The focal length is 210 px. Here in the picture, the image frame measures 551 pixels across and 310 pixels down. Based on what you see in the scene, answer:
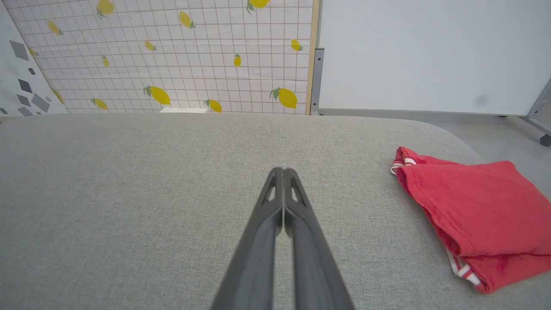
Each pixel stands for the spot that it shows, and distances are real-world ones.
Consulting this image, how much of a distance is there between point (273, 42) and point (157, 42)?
473 mm

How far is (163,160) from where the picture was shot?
318mm

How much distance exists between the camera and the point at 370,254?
20.7 cm

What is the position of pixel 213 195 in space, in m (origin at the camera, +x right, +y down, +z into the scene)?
(-0.077, 0.050, 0.264)

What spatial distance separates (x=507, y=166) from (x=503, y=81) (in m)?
1.100

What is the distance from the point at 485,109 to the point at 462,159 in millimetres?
1091

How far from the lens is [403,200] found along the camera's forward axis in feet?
0.855

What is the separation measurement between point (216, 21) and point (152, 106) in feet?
1.733

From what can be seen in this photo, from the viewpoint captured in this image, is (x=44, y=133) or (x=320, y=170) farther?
(x=44, y=133)

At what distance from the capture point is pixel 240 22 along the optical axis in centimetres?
78.0

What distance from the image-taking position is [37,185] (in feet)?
0.919

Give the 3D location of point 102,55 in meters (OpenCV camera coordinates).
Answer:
(-0.751, -0.434, 0.891)

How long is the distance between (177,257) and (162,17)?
916mm

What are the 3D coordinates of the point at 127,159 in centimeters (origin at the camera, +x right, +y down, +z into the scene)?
(-22.6, 0.8, 32.1)

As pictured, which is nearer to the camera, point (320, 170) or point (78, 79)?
point (320, 170)

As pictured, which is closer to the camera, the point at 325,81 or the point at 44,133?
the point at 44,133

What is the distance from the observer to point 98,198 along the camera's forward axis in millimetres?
261

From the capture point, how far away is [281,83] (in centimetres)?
90.6

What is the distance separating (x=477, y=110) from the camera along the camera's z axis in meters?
1.076

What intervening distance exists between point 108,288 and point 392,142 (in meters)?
0.427

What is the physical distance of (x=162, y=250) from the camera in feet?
0.692

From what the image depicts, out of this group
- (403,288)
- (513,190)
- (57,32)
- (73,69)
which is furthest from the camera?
(73,69)

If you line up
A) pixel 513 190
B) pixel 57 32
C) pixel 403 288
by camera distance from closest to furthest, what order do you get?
pixel 403 288, pixel 513 190, pixel 57 32
